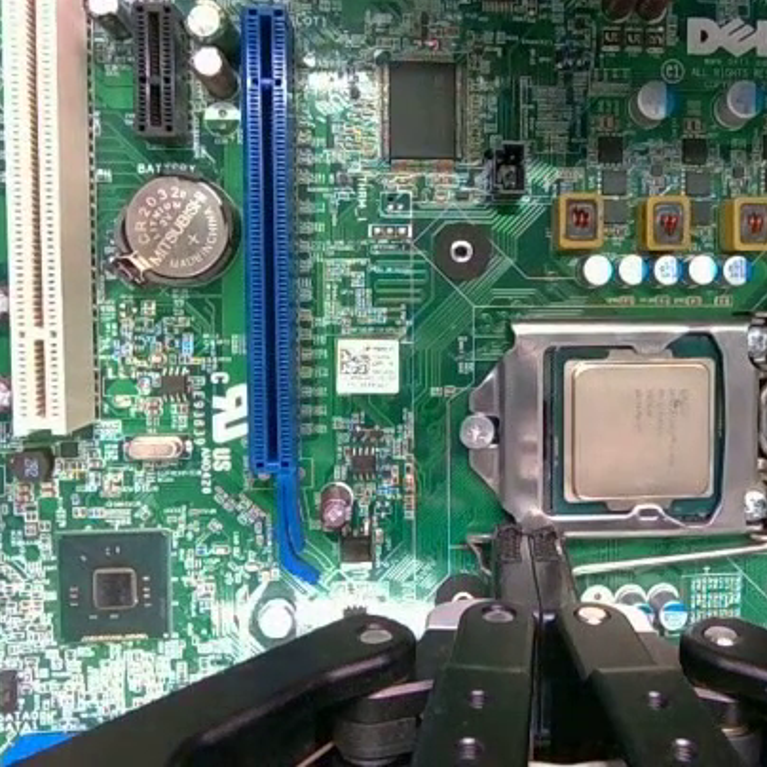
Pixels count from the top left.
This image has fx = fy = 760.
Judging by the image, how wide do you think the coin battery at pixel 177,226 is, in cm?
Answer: 2.2 centimeters
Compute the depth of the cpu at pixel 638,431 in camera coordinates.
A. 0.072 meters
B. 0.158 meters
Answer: B.
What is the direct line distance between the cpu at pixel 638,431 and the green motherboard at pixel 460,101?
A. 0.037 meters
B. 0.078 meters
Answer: B.
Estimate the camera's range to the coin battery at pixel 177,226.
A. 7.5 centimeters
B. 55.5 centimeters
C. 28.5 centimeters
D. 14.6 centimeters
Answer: D.
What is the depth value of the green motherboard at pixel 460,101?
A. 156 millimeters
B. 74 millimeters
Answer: A.
